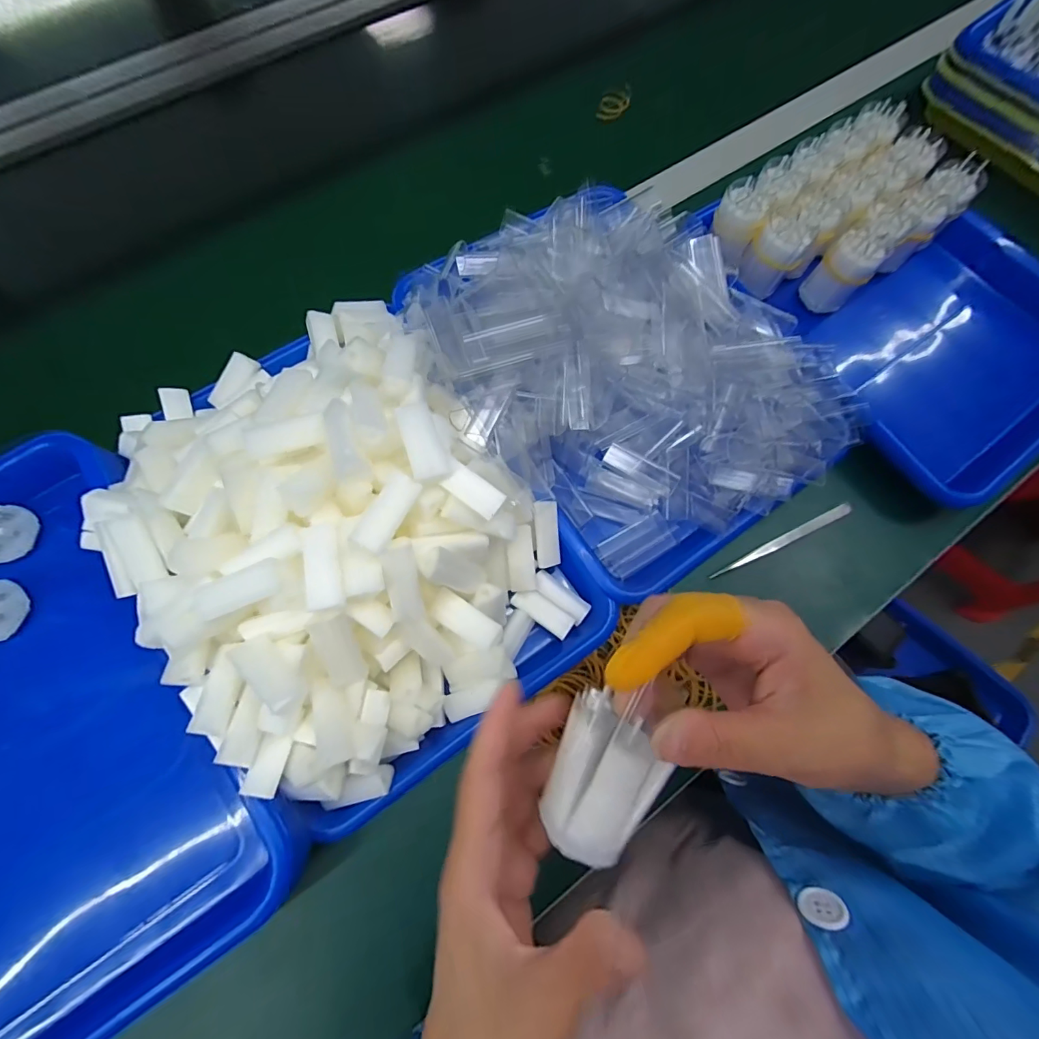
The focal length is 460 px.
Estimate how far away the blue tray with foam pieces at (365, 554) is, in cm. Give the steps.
Endpoints: (176, 389), (455, 723)
True size ≈ 27.4 cm
Size in the image = √((455 − 176)² + (723 − 389)²) = 435 px
Depth = focal length × true size / size in the image = 460 × 27.4 / 435 = 29.0 cm
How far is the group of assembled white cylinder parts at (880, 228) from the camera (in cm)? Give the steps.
Endpoints: (804, 307), (972, 165)
True size ≈ 19.8 cm
Size in the image = √((972 − 804)² + (307 − 165)²) = 220 px
Depth = focal length × true size / size in the image = 460 × 19.8 / 220 = 41.4 cm
